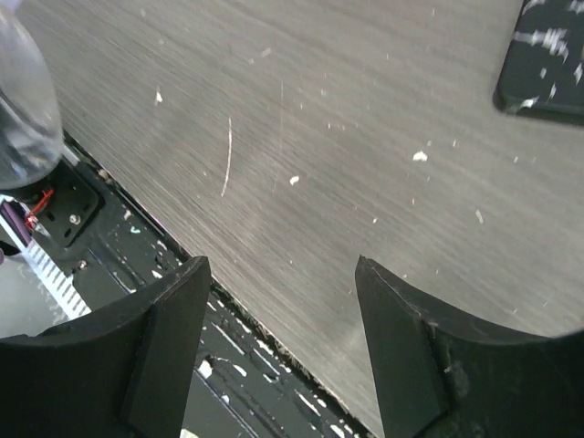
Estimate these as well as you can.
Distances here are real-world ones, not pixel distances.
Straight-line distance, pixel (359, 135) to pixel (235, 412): twenty-six centimetres.
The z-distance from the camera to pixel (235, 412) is thirty centimetres.
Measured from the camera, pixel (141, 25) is forty-two centimetres away.
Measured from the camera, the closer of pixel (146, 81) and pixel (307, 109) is pixel (307, 109).
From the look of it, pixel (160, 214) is thirty-six centimetres from the camera.
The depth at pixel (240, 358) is thirty-one centimetres.
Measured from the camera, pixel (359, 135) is thirty-one centimetres away.
